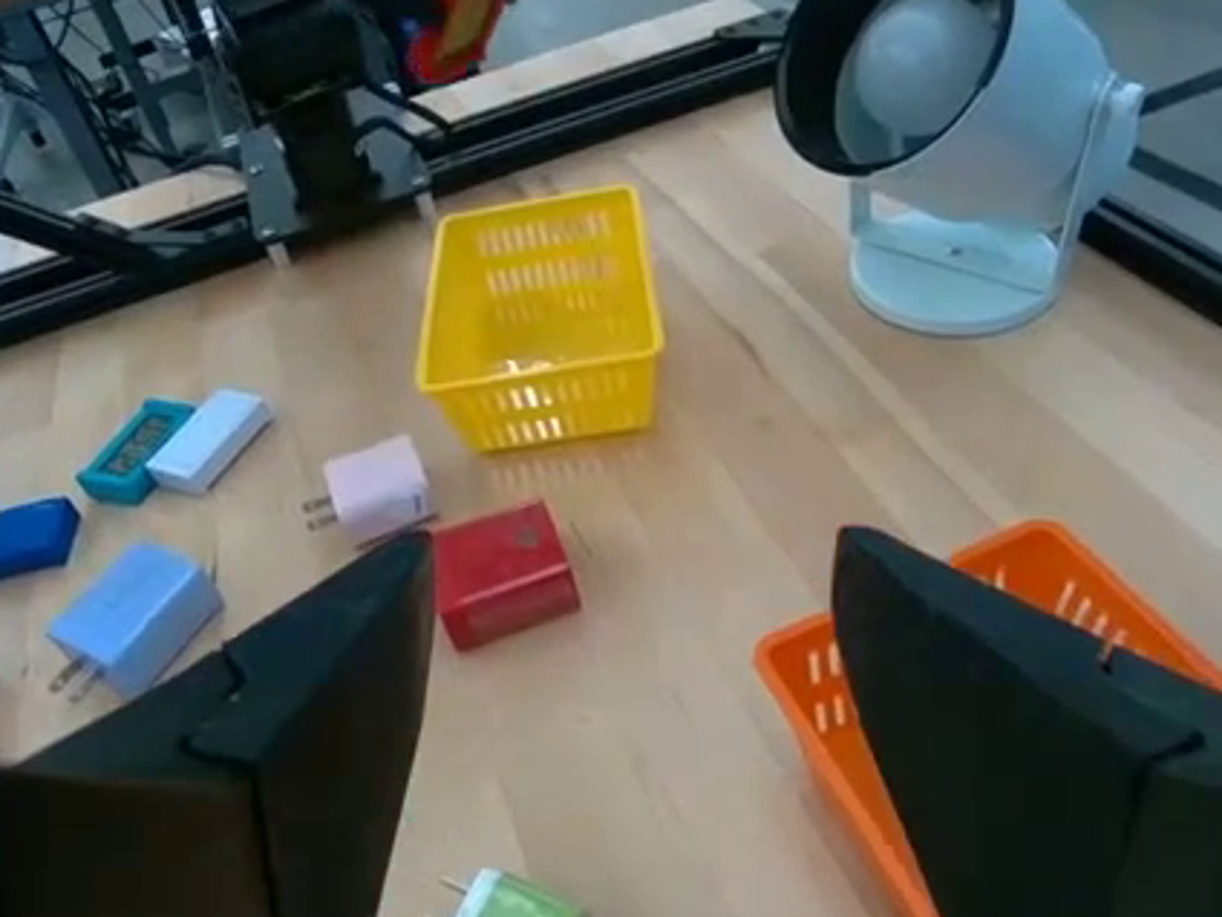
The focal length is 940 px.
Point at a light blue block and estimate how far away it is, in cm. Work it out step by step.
Position in the image: (145, 607)
Endpoints: (99, 579), (178, 651)
Apparent size = sqrt((178 - 99)**2 + (651 - 579)**2) = 107 px
True size ~ 4.8 cm
Depth = focal length * true size / apparent size = 940 * 4.8 / 107 = 42.2 cm
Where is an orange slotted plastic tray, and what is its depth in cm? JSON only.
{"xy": [1030, 560], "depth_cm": 30.3}
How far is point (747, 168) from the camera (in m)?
0.619
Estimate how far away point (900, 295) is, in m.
0.478
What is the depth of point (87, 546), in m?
0.469
